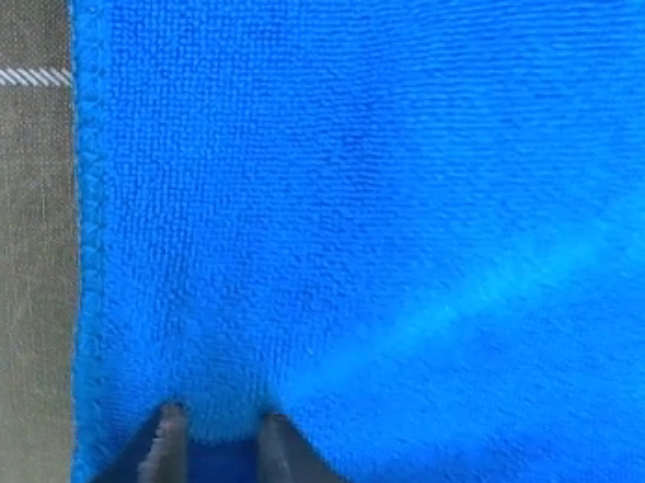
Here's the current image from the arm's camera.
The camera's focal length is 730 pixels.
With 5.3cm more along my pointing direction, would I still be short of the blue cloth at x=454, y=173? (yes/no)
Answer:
No.
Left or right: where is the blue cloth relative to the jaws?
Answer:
Right.
